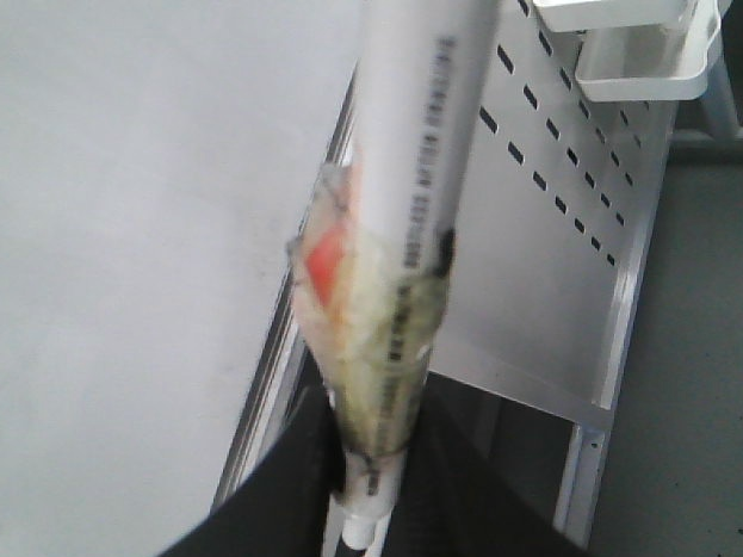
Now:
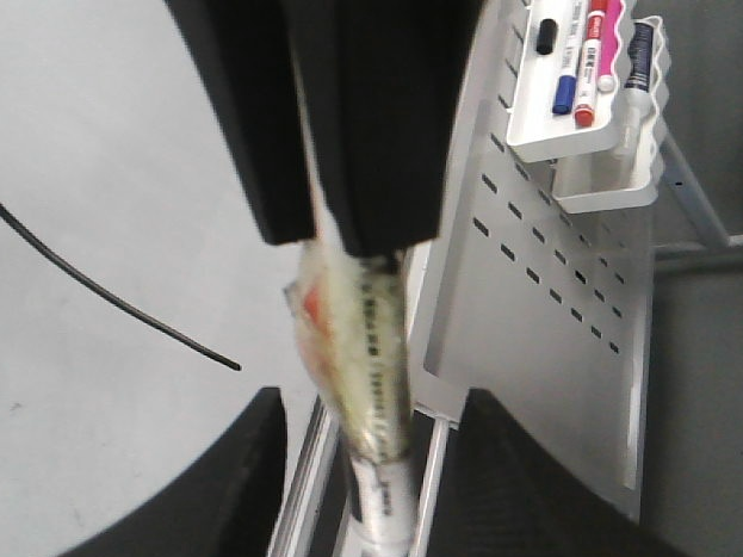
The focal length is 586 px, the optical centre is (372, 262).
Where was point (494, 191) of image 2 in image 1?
[509, 70]
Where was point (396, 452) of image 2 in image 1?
moved
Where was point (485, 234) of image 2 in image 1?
[493, 129]
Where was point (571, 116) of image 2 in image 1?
out of view
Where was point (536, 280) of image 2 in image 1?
[542, 187]
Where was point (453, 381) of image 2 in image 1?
hidden
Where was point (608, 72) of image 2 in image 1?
out of view
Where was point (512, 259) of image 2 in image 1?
[519, 161]
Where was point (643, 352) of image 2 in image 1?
[639, 263]
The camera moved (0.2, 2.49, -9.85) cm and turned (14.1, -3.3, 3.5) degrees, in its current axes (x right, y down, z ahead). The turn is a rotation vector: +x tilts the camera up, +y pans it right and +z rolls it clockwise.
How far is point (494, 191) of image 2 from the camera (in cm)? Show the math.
Same point in image 1: (509, 70)
Lens distortion: small
Without the rotation = (509, 70) rotated by (-14.1, 3.3, -3.5) degrees = (530, 210)
Disparity in x = 530 - 494 = 36 px
Pixels from centre = 530 - 372 = 158 px
Depth = (focal length · move right - pixels from centre · move ahead) / disparity = (586 · 0.2 - 158 · (-9.85)) / 36 = (117.2 - (-1556.3)) / 36 = 1673.5 / 36 = 46.5 cm
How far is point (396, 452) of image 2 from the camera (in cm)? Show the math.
Same point in image 1: it moved, so can't triangulate
Estimated depth ≈ 11.5 cm
